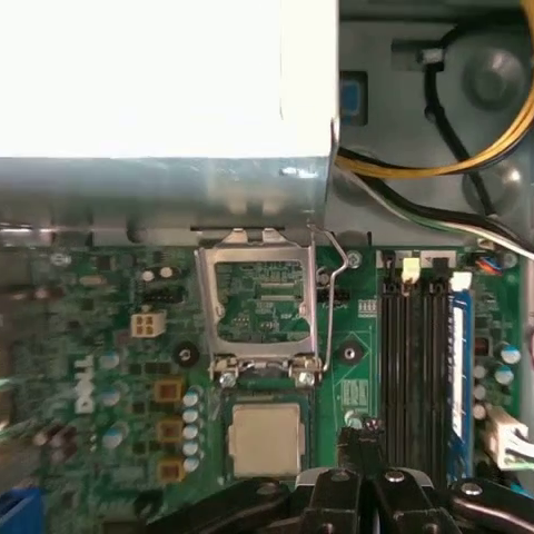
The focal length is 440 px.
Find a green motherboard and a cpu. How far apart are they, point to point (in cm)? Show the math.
Green motherboard: at (111, 368), depth: about 20.0 cm
Cpu: at (267, 437), depth: about 19.8 cm
Offset in the image plane: about 7.8 cm
Depth offset = 20.0 - 19.8 = 0.2 cm
Distance = sqrt(offset in the image plane^2 + depth offset^2) = sqrt(7.8^2 + 0.2^2) = 7.8 cm
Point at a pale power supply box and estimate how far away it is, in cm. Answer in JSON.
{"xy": [156, 78], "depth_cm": 5.9}
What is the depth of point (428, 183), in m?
0.215
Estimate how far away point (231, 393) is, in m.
0.200
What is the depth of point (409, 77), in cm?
21.3
